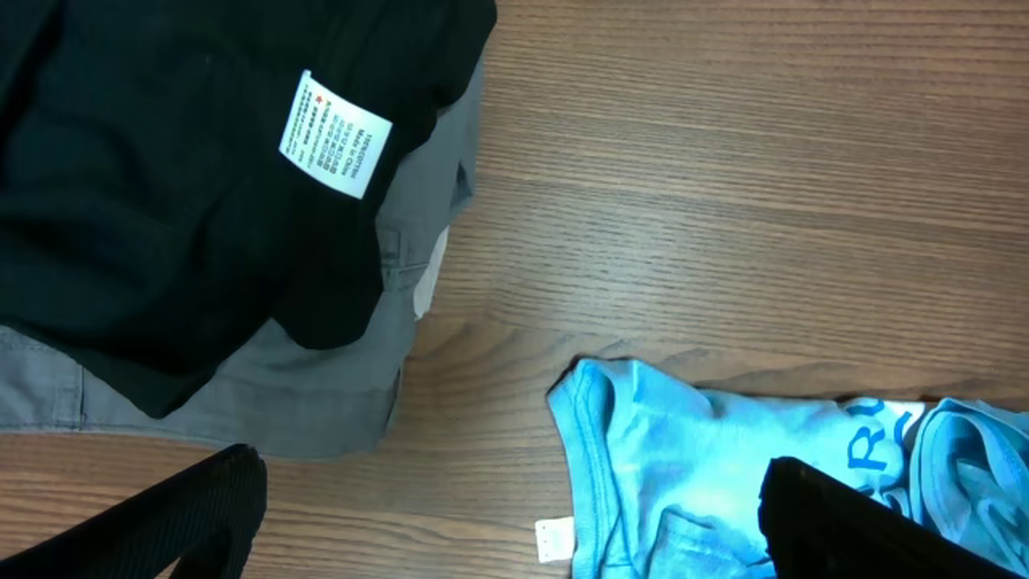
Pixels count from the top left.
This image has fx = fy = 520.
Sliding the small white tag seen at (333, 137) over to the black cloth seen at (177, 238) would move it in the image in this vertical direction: down.
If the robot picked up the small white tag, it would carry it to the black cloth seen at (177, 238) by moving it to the left in the frame.
